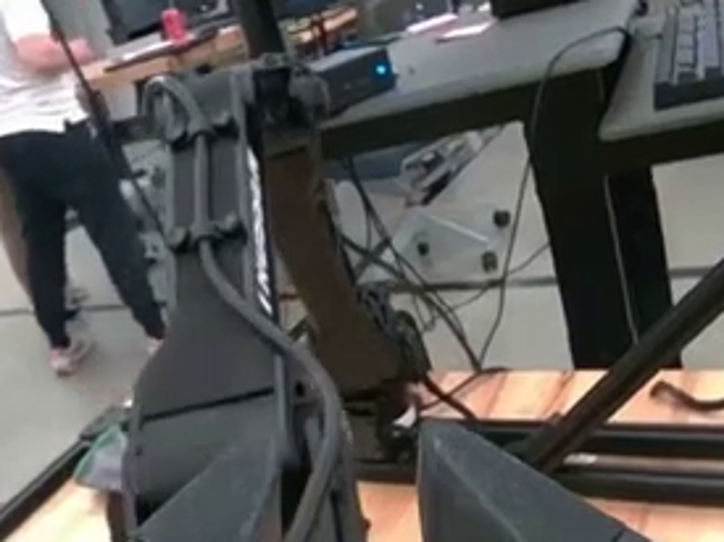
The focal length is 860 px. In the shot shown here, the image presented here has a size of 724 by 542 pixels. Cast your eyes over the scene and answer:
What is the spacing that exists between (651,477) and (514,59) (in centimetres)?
56.6

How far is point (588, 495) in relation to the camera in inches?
26.16

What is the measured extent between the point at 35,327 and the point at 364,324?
133.12 inches

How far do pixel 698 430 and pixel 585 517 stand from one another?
0.648 m

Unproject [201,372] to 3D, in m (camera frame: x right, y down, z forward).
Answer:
(-0.063, 0.039, 0.325)

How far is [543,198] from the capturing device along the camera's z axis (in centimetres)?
104.5

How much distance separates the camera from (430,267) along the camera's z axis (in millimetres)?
3022

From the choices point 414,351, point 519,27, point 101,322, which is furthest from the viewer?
point 101,322

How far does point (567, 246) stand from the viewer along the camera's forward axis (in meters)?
1.064

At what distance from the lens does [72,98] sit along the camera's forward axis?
2864 millimetres

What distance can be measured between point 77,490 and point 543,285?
206.5 cm

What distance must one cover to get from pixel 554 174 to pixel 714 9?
381 millimetres

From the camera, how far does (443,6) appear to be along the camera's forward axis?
1.468m

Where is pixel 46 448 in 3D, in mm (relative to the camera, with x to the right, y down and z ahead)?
(-1023, 573, 2634)

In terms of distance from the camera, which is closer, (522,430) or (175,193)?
(175,193)

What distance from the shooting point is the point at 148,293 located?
309.2cm

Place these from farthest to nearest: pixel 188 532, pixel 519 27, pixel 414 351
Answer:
pixel 519 27 > pixel 414 351 > pixel 188 532

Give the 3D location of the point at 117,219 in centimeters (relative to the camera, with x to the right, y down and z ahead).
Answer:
(-88.1, -18.2, 299.2)

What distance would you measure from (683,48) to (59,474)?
0.866m

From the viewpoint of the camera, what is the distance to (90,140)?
287.9 cm

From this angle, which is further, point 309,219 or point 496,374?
point 496,374

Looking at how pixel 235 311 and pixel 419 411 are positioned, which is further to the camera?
pixel 419 411

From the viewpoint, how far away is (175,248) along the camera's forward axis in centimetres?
37.0
